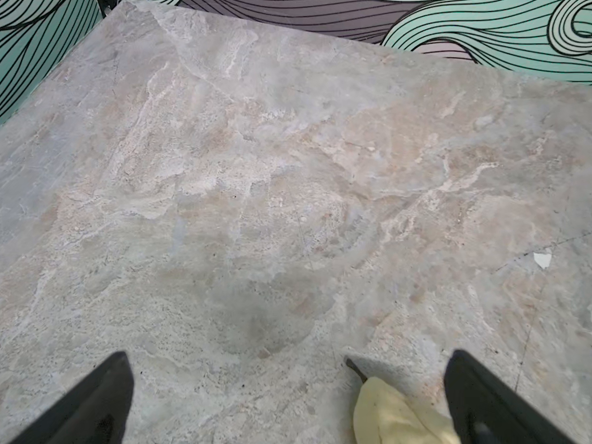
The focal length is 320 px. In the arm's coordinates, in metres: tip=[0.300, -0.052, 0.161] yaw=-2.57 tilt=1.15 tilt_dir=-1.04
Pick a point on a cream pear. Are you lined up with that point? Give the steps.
Cream pear: pixel (392, 426)
Where the gripper would land if lowered vertically: (260, 419)
Gap right in the image ≈ 0.073 m
Gap up in the image ≈ -0.007 m
Image right, in the arm's axes = (cos(yaw), sin(yaw)) = (cos(-2.57), sin(-2.57)) = (-0.841, -0.541)
Image up, in the arm's axes = (-sin(yaw), cos(yaw)) = (0.541, -0.841)
Move = gap right × image right + gap up × image up = 0.073 × (-0.841, -0.541) + (-0.007) × (0.541, -0.841) = (-0.065, -0.034) m
New position = tip + move = (0.300, -0.052) + (-0.065, -0.034) = (0.235, -0.086) m
Distance to move = √((-0.065)² + (-0.034)²) = 0.073 m
Lined up (within 0.02 m)? 0.073 ≥ 0.02, so no
